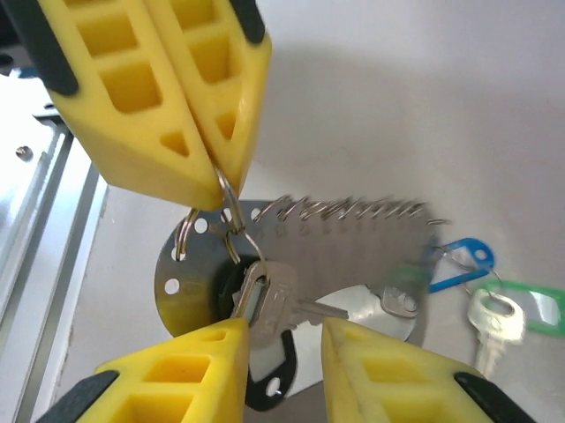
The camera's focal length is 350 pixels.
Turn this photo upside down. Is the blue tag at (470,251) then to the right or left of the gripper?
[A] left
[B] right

A

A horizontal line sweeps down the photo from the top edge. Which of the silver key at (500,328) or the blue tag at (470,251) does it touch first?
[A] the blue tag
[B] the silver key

A

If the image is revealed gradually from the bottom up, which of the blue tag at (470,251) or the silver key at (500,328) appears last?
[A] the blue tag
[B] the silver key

A

